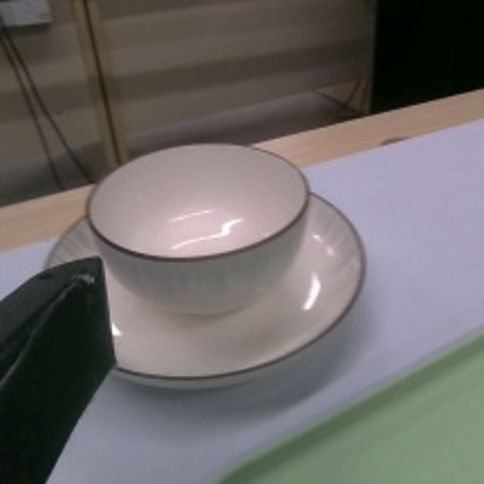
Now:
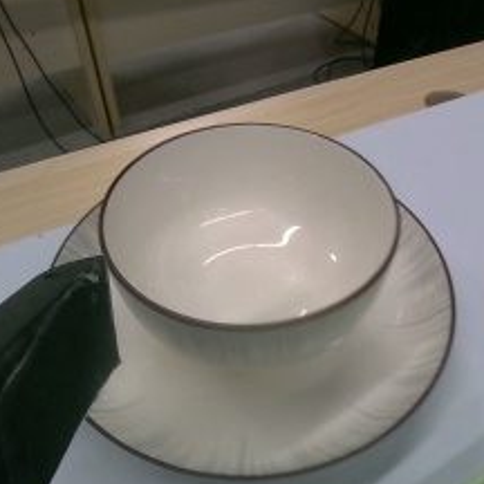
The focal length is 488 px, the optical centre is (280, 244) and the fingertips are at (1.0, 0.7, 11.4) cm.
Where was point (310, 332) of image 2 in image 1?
[232, 269]
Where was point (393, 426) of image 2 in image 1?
[308, 344]
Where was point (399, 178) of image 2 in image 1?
[346, 198]
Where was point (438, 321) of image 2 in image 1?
[350, 285]
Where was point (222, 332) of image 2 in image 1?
[165, 263]
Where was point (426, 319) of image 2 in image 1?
[343, 286]
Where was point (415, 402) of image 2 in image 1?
[324, 330]
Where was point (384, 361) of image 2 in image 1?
[309, 318]
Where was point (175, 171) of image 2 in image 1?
[147, 178]
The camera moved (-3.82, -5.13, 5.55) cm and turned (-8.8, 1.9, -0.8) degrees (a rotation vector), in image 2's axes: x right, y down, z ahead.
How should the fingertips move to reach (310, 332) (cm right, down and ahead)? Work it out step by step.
Same point in image 1: (232, 269)
Lens distortion: small
Without the rotation = (232, 269) rotated by (8.8, -1.9, 0.8) degrees = (216, 193)
Parallax in y = 193 - 332 = -139 px
Pixels from centre = 193 - 244 = -51 px
Depth = (focal length · move down - pixels from centre · move ahead) / parallax = (488 · (-5.13) - (-51) · 5.55) / (-139) = (-2503.44 - (-283.05)) / (-139) = -2220.39 / (-139) = 16.0 cm
Right of the camera = (x - centre x) · depth / focal length = (310 - 280) · 16.0 / 488 = 1.0 cm
Down from the camera = (y - centre y) · depth / focal length = (332 - 244) · 16.0 / 488 = 2.9 cm
From the fingertips = (right, down, depth) - fingertips = (1.0, 2.9, 16.0) - (1.0, 0.7, 11.4) = (0.0, 2.2, 4.6) cm
Would closing now pinch that exact spot? no
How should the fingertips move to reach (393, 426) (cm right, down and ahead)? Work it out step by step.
Same point in image 1: (308, 344)
Lens distortion: small
Without the rotation = (308, 344) rotated by (8.8, -1.9, 0.8) degrees = (291, 268)
Parallax in y = 268 - 426 = -158 px
Pixels from centre = 268 - 244 = 24 px
Depth = (focal length · move down - pixels from centre · move ahead) / parallax = (488 · (-5.13) - 24 · 5.55) / (-158) = (-2503.44 - 133.2) / (-158) = -2636.64 / (-158) = 16.7 cm
Right of the camera = (x - centre x) · depth / focal length = (393 - 280) · 16.7 / 488 = 3.9 cm
Down from the camera = (y - centre y) · depth / focal length = (426 - 244) · 16.7 / 488 = 6.2 cm
From the fingertips = (right, down, depth) - fingertips = (3.9, 6.2, 16.7) - (1.0, 0.7, 11.4) = (2.9, 5.5, 5.3) cm
Would closing now pinch that exact spot? no
